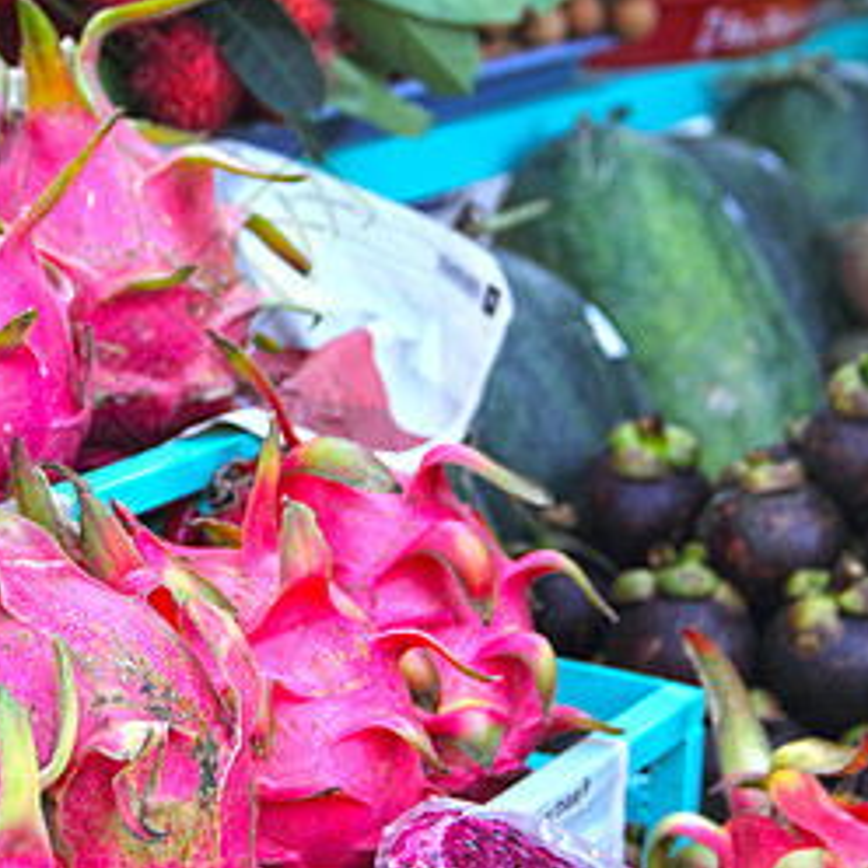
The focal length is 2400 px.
Operator: Find the depth of the teal plastic crate at pixel [579, 680].
A: 0.439 m B: 0.661 m C: 0.291 m D: 0.996 m
Robot: D
